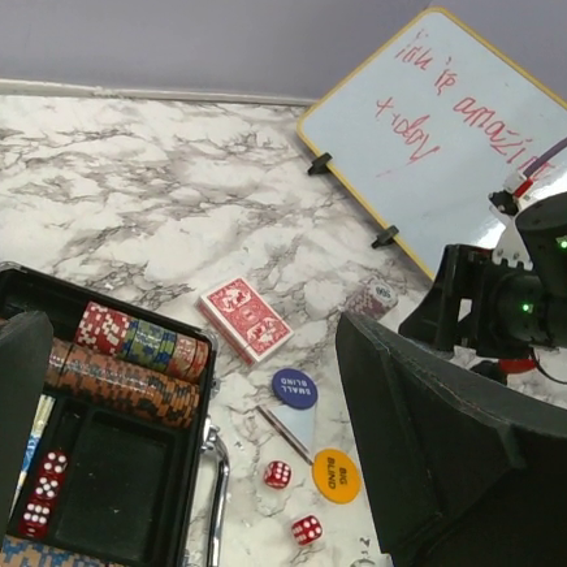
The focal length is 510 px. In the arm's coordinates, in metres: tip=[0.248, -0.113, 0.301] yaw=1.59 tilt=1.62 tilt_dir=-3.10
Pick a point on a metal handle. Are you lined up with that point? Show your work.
Metal handle: at (212, 446)
Spot straight below the gripper: (56, 551)
Offset right in the picture ≈ 0.106 m
Offset up in the picture ≈ 0.083 m
Picture right, in the arm's axes = (cos(yaw), sin(yaw)) = (cos(1.59), sin(1.59)) = (-0.019, 1.000)
Picture up, in the arm's axes = (-sin(yaw), cos(yaw)) = (-1.000, -0.019)
Move = offset right × picture right + offset up × picture up = 0.106 × (-0.019, 1.000) + 0.083 × (-1.000, -0.019) = (-0.085, 0.104) m
Goal = tip + move = (0.248, -0.113) + (-0.085, 0.104) = (0.163, -0.009) m
Length of the move = √((-0.085)² + 0.104²) = 0.134 m
Lined up (within 0.02 m)? 0.134 ≥ 0.02, so no
